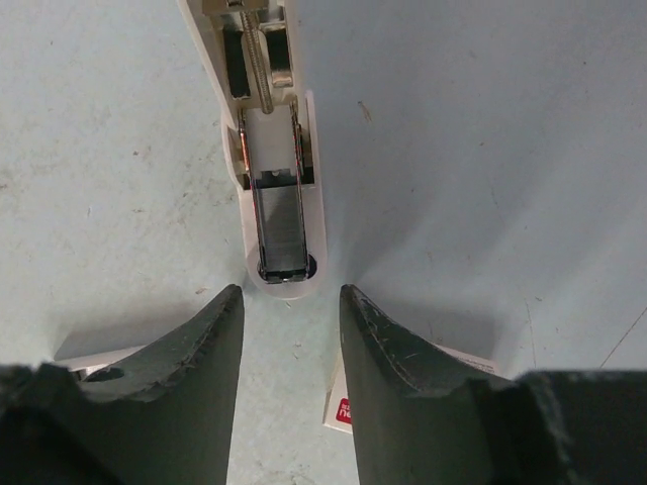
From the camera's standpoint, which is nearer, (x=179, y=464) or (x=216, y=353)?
(x=179, y=464)

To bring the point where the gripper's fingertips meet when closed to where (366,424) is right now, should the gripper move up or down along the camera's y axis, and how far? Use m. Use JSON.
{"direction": "down", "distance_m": 0.023}

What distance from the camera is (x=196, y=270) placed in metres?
0.15

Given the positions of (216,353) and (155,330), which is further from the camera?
(155,330)

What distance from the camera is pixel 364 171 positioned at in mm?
148

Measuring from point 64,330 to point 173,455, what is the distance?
0.12 meters

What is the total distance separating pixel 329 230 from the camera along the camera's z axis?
0.15 metres

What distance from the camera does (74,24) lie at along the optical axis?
13.9 centimetres

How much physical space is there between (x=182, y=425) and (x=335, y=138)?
0.10m

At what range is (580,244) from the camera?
15.4 cm

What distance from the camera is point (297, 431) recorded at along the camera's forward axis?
0.16 m

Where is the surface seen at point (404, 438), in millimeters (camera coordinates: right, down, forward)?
(12, 29, 65)

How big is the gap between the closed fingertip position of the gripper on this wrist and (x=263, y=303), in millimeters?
12

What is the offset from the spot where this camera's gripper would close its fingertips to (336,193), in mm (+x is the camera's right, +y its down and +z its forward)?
(16, -35, 1)

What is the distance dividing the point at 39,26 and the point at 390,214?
134 millimetres

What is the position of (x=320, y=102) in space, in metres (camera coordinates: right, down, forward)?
(-0.001, -0.046, 0.145)

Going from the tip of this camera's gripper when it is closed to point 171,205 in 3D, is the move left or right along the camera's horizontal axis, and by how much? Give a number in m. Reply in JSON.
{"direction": "left", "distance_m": 0.041}

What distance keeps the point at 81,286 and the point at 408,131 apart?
0.13 metres

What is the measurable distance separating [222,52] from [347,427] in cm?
13.3

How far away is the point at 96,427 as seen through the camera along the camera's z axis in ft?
0.15

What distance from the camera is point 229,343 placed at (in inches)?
4.74

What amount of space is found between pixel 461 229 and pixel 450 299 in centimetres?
2.5

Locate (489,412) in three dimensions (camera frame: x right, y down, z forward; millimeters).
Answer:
(16, 17, 44)

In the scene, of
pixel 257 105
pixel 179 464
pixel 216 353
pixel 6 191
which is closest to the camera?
pixel 179 464

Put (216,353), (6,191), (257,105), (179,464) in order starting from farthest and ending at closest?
(6,191), (257,105), (216,353), (179,464)

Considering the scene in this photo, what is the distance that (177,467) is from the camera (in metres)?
0.07

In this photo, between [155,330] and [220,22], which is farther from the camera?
[155,330]
